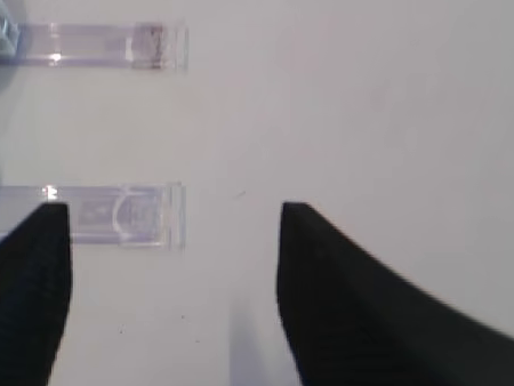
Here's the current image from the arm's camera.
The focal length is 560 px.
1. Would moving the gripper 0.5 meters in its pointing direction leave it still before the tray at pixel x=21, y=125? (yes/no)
no
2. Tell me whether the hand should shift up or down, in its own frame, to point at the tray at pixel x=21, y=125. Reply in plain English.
To aim directly at the tray at pixel x=21, y=125, the end effector must shift, in its own frame, down.
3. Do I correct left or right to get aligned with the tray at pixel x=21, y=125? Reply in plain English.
With respect to the fingers, the tray at pixel x=21, y=125 is located on the left.
